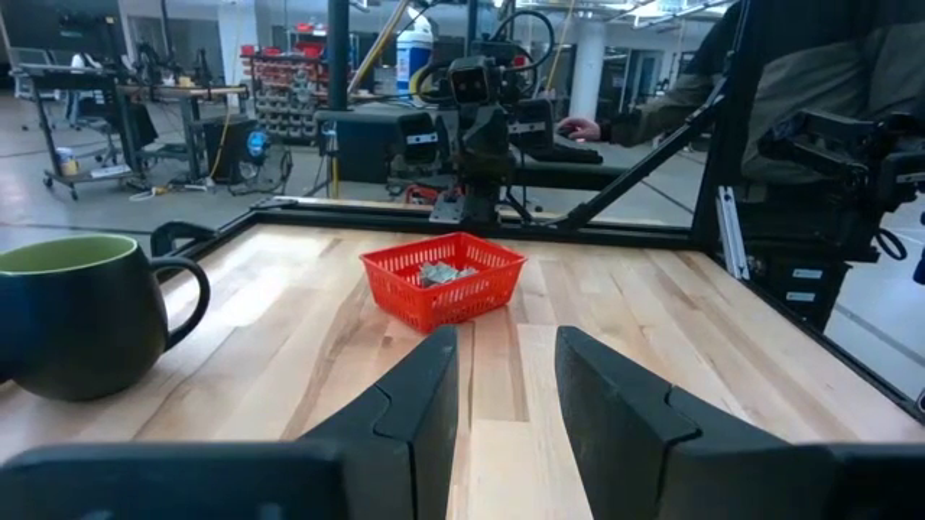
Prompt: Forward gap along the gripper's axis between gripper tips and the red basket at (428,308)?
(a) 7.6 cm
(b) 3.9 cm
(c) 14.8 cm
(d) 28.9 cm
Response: (d) 28.9 cm

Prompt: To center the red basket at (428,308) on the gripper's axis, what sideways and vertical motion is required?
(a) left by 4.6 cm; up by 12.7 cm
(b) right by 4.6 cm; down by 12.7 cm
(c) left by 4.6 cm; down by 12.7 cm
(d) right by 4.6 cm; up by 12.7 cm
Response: (c) left by 4.6 cm; down by 12.7 cm

